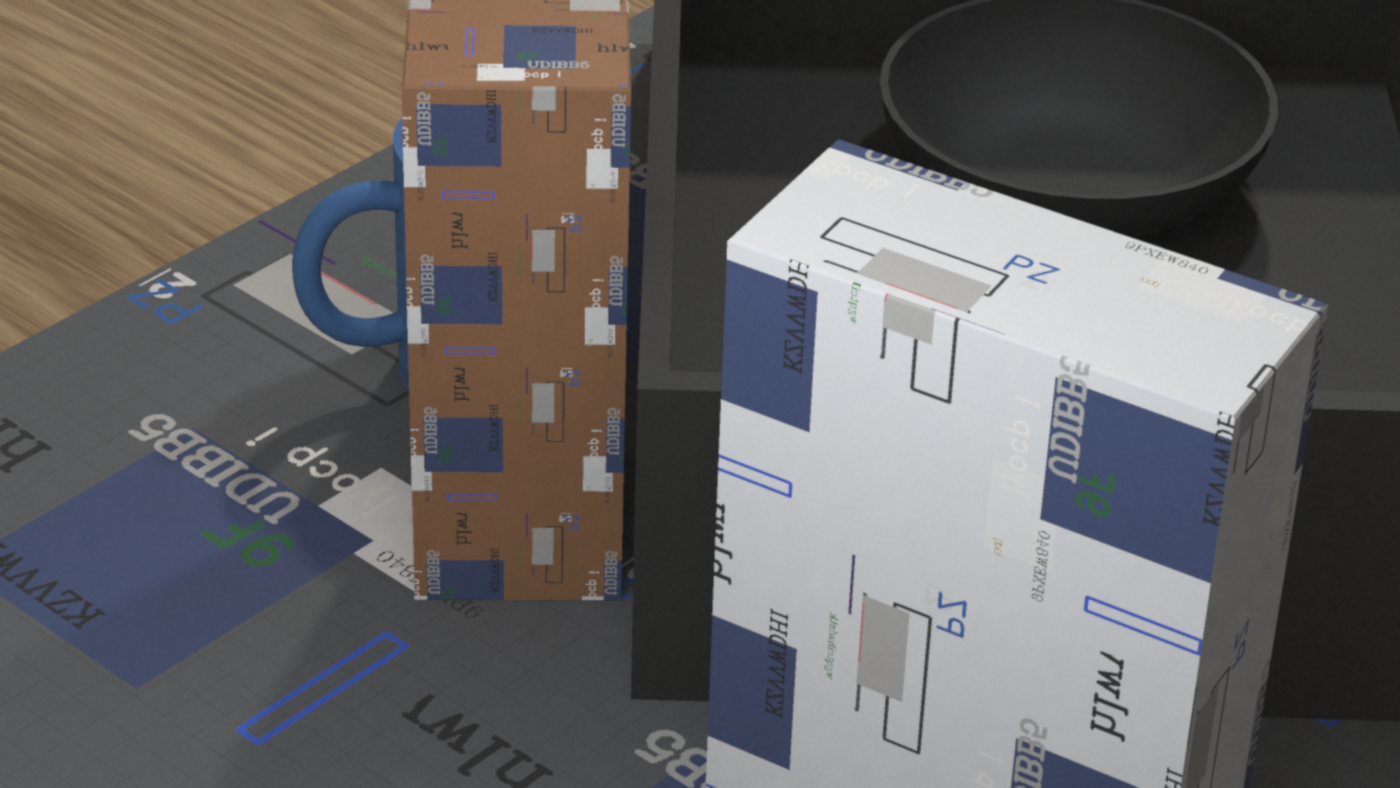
**Question:** The box at <517, 295> vs the spot at <1397, 214>: is the first one nearer the camera?
**Answer:** Yes.

**Question:** The box at <517, 295> and the bowl at <1081, 107>: distance? I need it in metres.
**Answer:** 0.38 meters.

**Question:** Could you tell me how far apart the spot at <464, 597> and the spot at <639, 240> really are? I need it in metres.
**Answer:** 0.22 meters.

**Question:** Work out whether the spot at <640, 4> or the spot at <639, 240> is the more distant one.
**Answer:** The spot at <640, 4>.

**Question:** how far away is the spot at <464, 597> from the camera in this shot
I need it in metres.
**Answer:** 1.13 meters.

**Question:** What's the z-distance of the bowl at <1081, 107> from the camera? I need it in metres.
**Answer:** 1.37 meters.

**Question:** 4.5 meters: is the spot at <93, 286> farther than that from the camera?
**Answer:** No.

